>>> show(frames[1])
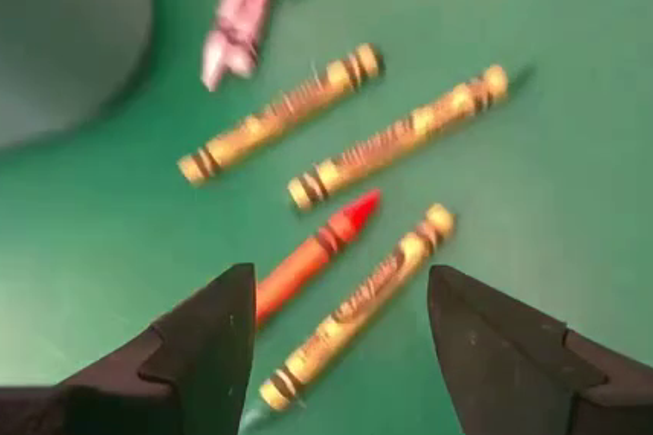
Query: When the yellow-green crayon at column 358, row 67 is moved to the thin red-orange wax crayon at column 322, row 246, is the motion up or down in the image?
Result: down
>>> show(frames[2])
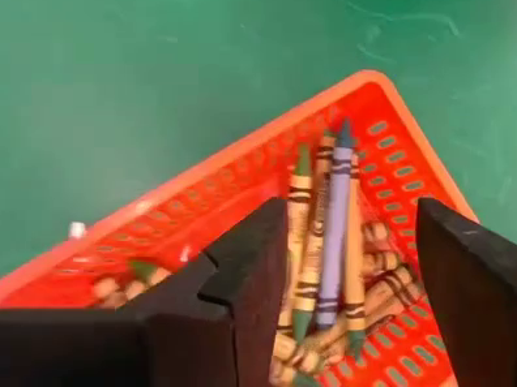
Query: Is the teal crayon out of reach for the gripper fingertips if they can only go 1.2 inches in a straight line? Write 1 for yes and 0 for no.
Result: 1
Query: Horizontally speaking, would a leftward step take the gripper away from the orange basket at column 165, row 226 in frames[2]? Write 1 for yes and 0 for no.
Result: 0
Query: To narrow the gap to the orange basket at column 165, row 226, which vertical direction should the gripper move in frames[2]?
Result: down
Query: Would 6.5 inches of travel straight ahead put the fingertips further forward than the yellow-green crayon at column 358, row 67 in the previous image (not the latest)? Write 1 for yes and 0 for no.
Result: 1
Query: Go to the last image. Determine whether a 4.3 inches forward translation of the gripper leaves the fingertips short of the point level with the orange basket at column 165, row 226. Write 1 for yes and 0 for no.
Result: 0
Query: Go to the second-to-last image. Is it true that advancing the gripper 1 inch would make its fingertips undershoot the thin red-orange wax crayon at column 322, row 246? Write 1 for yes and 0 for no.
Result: 1
